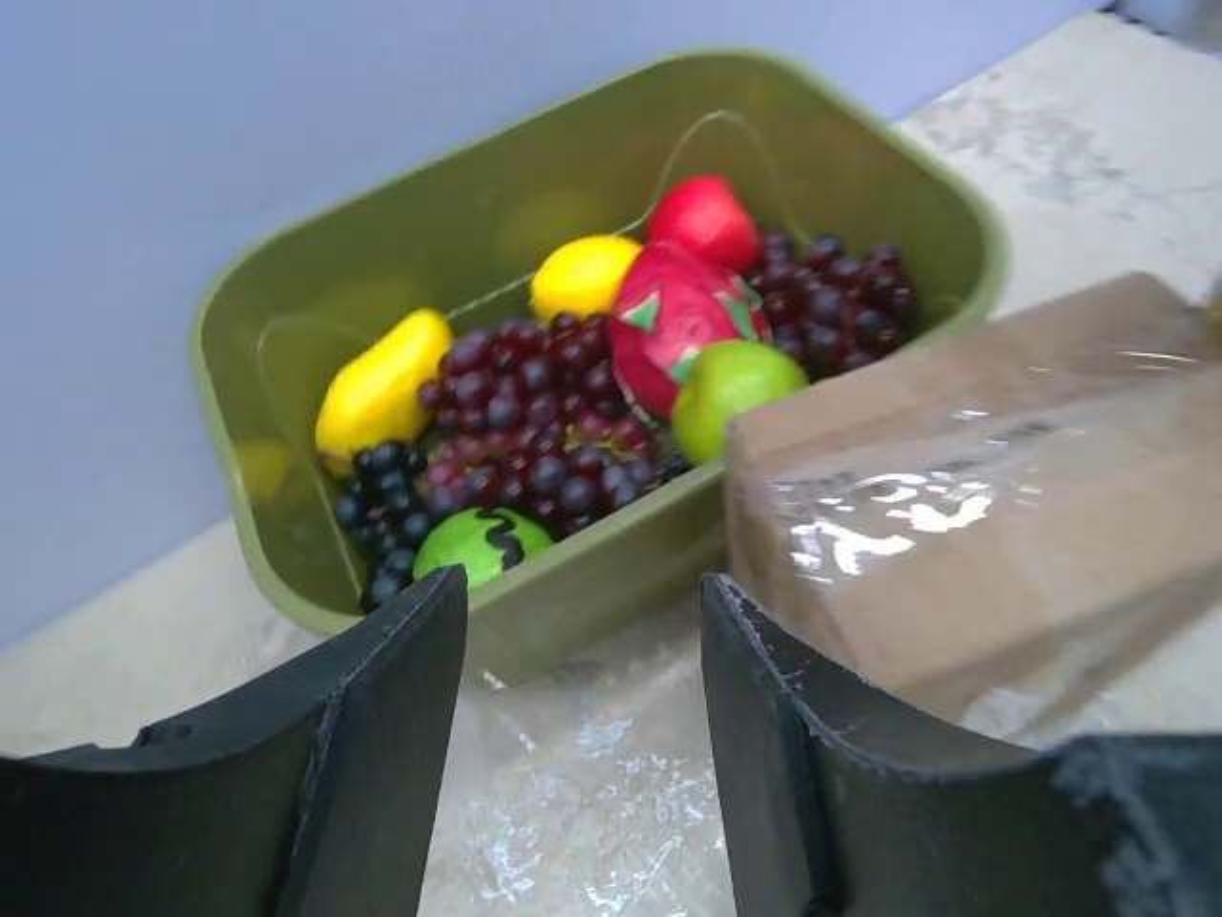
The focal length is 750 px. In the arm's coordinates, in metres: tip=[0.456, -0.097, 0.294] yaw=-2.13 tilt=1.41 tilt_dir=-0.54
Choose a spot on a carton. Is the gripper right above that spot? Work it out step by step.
Carton: pixel (978, 514)
Where the gripper would land: (677, 804)
Error right in the image: about 0.107 m
Error up in the image: about 0.047 m
Image right, in the arm's axes = (cos(yaw), sin(yaw)) = (cos(-2.13), sin(-2.13)) = (-0.531, -0.848)
Image up, in the arm's axes = (-sin(yaw), cos(yaw)) = (0.848, -0.531)
Move = error right * image right + error up * image up = 0.107 * (-0.531, -0.848) + 0.047 * (0.848, -0.531) = (-0.017, -0.116) m
Target = tip + move = (0.456, -0.097) + (-0.017, -0.116) = (0.439, -0.213) m
Length of the move = sqrt((-0.017)^2 + (-0.116)^2) = 0.117 m
Lined up (within 0.02 m)? 0.117 >= 0.02, so no
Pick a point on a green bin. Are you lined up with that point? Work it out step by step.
Green bin: pixel (451, 237)
Where the gripper would land: (677, 804)
Error right in the image: about -0.124 m
Error up in the image: about 0.324 m
Image right, in the arm's axes = (cos(yaw), sin(yaw)) = (cos(-2.13), sin(-2.13)) = (-0.531, -0.848)
Image up, in the arm's axes = (-sin(yaw), cos(yaw)) = (0.848, -0.531)
Move = error right * image right + error up * image up = -0.124 * (-0.531, -0.848) + 0.324 * (0.848, -0.531) = (0.341, -0.067) m
Target = tip + move = (0.456, -0.097) + (0.341, -0.067) = (0.797, -0.164) m
Length of the move = sqrt(0.341^2 + (-0.067)^2) = 0.348 m
Lined up (within 0.02 m)? 0.348 >= 0.02, so no
